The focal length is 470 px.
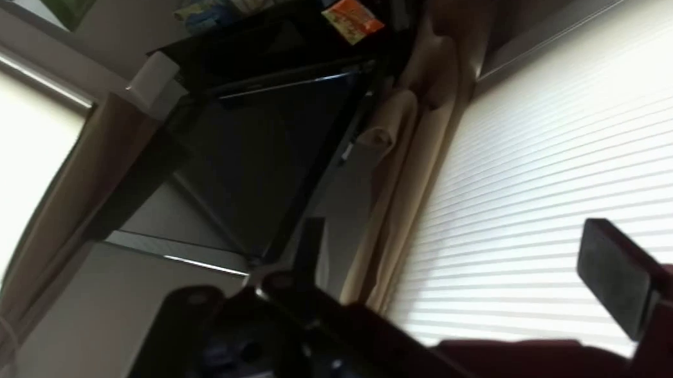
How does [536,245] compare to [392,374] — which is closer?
[392,374]

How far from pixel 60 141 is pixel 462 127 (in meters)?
1.388

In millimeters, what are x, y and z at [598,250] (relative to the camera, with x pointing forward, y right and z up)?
(144, 82, -19)

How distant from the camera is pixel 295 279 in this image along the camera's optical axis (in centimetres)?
11.9

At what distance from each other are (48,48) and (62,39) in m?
0.056

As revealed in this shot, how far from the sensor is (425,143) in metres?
1.202

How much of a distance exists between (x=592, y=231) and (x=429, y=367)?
0.322 ft

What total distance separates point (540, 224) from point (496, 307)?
0.165 meters

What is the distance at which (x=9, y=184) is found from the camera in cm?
163.5

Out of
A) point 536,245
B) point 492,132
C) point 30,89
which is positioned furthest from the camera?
point 30,89

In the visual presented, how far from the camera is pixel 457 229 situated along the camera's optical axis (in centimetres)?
101.8

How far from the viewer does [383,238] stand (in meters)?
1.142

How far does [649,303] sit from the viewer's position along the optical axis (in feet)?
0.393

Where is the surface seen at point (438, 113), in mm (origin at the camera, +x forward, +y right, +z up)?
(1230, 269, 200)

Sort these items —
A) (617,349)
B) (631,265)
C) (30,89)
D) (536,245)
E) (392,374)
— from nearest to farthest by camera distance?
(392,374) → (631,265) → (617,349) → (536,245) → (30,89)

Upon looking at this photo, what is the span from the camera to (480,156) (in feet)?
3.530

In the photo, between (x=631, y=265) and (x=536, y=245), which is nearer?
(x=631, y=265)

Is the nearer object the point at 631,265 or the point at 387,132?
the point at 631,265

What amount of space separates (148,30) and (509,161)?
150.1 cm

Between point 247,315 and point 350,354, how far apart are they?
0.036m

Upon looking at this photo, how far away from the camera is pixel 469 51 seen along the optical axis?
129.1 centimetres

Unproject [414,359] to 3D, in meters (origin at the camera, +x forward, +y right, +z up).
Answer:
(0.083, 0.014, -0.030)

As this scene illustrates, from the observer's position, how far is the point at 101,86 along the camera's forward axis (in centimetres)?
178.7
